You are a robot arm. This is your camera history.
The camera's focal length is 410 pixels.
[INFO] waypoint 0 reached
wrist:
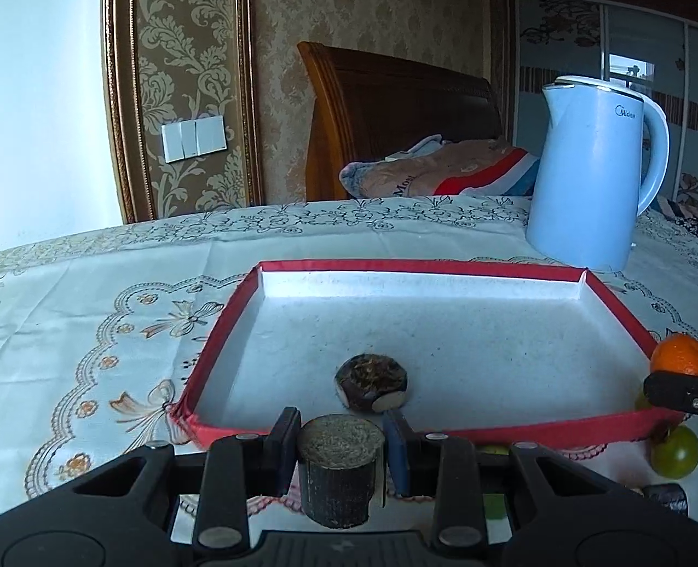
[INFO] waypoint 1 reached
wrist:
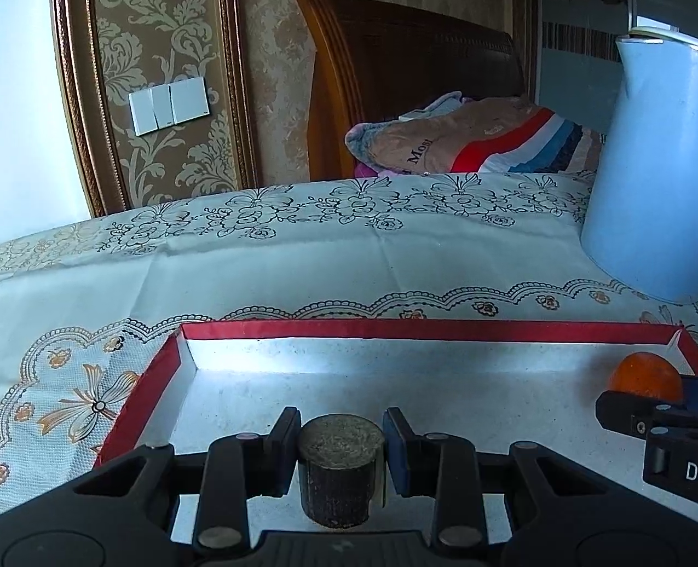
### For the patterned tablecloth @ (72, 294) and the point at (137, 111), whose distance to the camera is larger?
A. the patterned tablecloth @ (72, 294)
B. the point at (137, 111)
B

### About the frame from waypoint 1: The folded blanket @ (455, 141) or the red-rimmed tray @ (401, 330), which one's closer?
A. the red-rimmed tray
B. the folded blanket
A

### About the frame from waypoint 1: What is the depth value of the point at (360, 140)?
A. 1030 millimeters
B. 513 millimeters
A

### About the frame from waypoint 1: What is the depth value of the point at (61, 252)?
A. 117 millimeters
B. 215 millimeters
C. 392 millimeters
C

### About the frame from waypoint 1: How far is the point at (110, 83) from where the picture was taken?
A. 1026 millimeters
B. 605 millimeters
B

